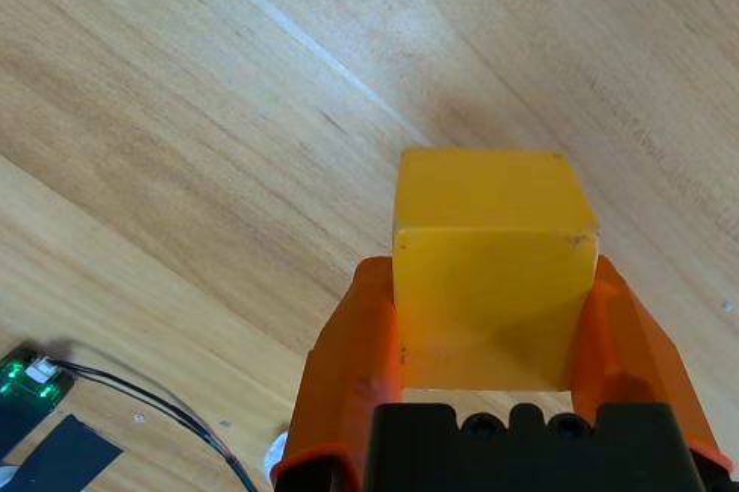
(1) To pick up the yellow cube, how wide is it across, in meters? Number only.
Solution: 0.040
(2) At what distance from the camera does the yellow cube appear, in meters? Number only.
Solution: 0.118
